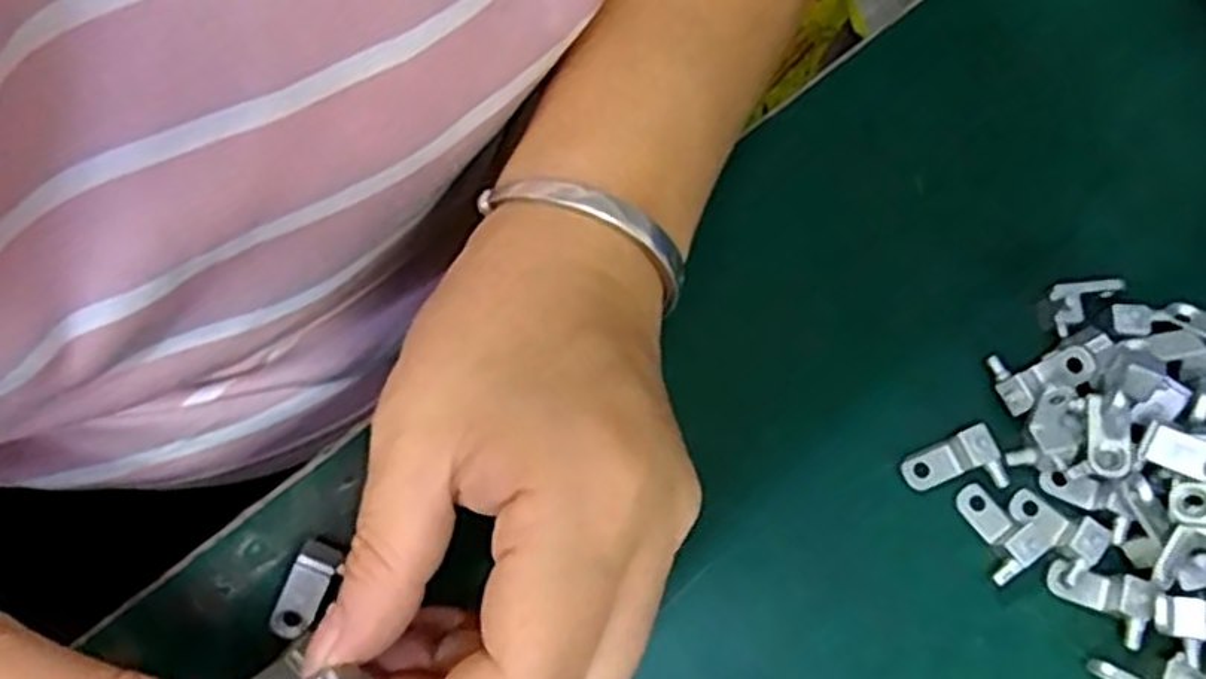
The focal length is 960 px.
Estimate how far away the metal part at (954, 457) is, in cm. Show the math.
Edges: (900, 465), (1003, 465)
Real size ≈ 2.7 cm
Size in the image = 1003 - 900 = 103 px
Depth = focal length * real size / size in the image = 960 * 2.7 / 103 = 25.2 cm
